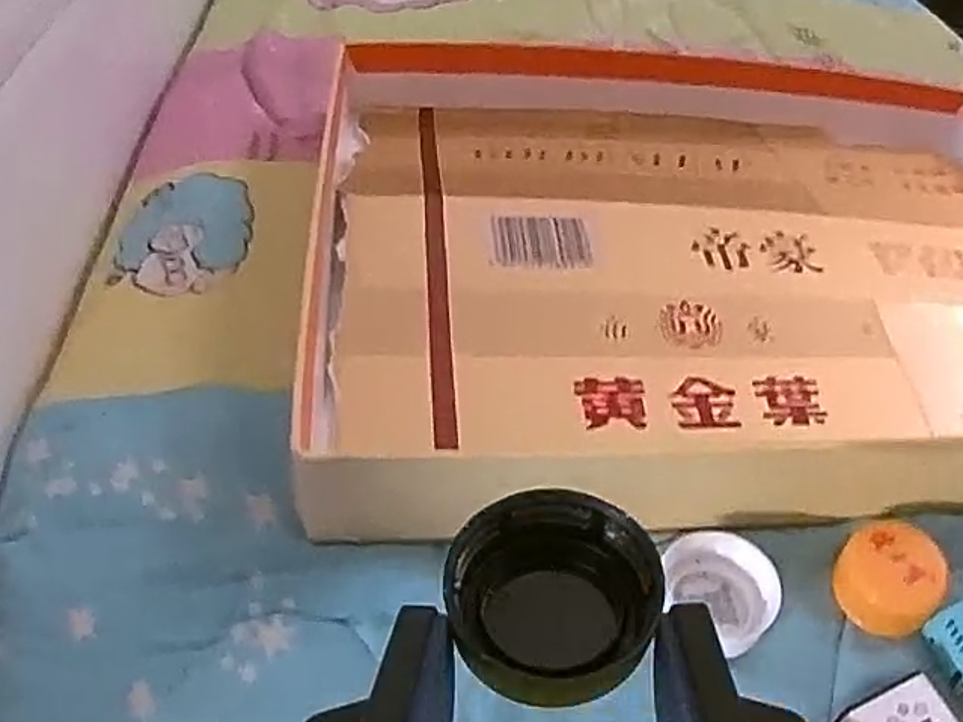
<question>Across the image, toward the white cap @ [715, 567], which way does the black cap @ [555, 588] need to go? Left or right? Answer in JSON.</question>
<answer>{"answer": "right"}</answer>
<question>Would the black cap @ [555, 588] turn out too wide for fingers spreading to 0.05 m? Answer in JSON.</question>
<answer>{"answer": false}</answer>
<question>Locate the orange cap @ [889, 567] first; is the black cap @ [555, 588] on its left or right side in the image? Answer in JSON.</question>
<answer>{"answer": "left"}</answer>
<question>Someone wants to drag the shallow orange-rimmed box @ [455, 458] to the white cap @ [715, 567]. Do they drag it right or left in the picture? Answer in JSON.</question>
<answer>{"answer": "right"}</answer>
